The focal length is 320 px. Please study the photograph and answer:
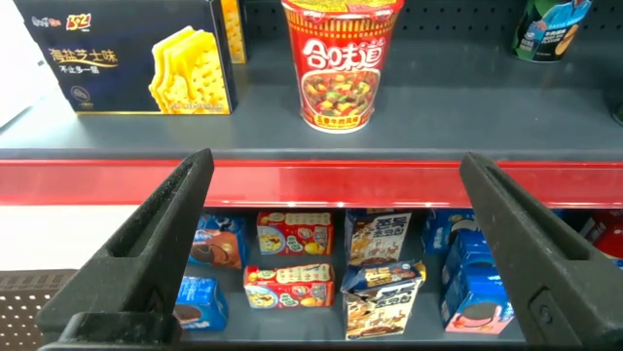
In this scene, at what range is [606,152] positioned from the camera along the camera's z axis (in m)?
0.284

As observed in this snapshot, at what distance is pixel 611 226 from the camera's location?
0.611m

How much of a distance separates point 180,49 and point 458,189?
0.266m

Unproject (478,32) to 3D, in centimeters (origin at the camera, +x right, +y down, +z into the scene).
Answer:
(24.7, -21.6, 46.5)

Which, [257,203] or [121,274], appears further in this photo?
[257,203]

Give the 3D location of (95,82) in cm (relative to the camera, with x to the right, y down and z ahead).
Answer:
(-19.8, -8.9, 28.9)

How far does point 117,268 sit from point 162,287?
0.014 m

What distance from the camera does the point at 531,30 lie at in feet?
1.316

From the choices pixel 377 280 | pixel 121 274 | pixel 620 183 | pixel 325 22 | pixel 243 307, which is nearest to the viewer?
pixel 121 274

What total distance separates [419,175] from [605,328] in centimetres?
21.0

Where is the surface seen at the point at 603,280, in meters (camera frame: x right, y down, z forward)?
(0.066, 0.023, 0.071)

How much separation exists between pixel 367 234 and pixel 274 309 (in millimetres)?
218

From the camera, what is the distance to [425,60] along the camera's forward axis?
0.410 m

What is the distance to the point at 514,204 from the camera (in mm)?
95

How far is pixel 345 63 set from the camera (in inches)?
9.56

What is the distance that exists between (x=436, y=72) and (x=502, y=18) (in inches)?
6.79

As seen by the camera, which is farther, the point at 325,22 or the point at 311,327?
the point at 311,327

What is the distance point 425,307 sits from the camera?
0.589 meters

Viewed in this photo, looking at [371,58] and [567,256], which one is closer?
[567,256]

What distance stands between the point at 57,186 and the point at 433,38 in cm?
49.3

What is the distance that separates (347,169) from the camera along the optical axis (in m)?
0.266

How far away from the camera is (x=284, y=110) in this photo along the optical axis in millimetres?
317

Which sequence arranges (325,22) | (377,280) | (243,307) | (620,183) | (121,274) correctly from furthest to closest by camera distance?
1. (243,307)
2. (377,280)
3. (620,183)
4. (325,22)
5. (121,274)
